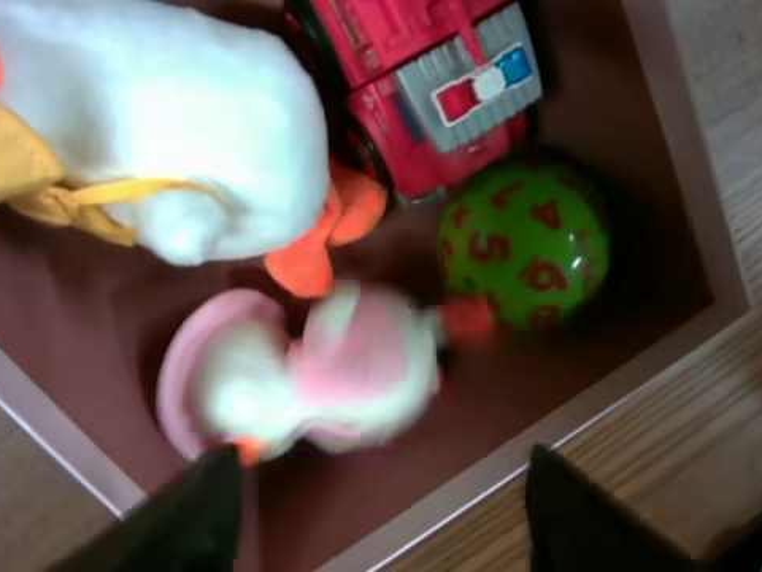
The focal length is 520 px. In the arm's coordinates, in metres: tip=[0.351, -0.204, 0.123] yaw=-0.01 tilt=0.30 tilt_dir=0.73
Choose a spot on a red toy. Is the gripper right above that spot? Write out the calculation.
Red toy: pixel (434, 61)
Spot straight below the gripper: (329, 320)
Offset right in the image ≈ 0.027 m
Offset up in the image ≈ 0.081 m
Image right, in the arm's axes = (cos(yaw), sin(yaw)) = (cos(-0.01), sin(-0.01)) = (1.000, -0.010)
Image up, in the arm's axes = (-sin(yaw), cos(yaw)) = (0.010, 1.000)
Move = offset right × image right + offset up × image up = 0.027 × (1.000, -0.010) + 0.081 × (0.010, 1.000) = (0.028, 0.081) m
Target = tip + move = (0.351, -0.204) + (0.028, 0.081) = (0.379, -0.123) m
Length of the move = √(0.028² + 0.081²) = 0.086 m
Lined up (within 0.02 m)? 0.086 ≥ 0.02, so no
